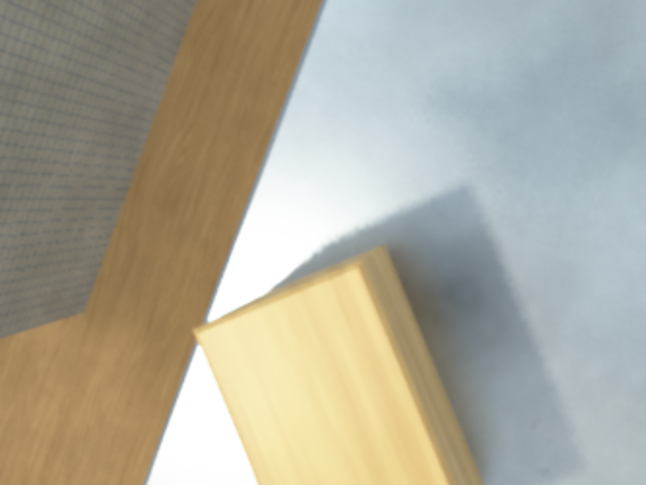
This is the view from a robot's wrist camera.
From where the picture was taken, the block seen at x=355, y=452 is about 18.6 centimeters away.
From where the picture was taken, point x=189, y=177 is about 98.4 centimeters away.
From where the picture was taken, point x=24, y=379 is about 103.4 centimeters away.
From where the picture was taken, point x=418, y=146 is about 24.7 centimeters away.
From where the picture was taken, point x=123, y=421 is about 101.6 centimeters away.
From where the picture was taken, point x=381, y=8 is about 24.6 centimeters away.
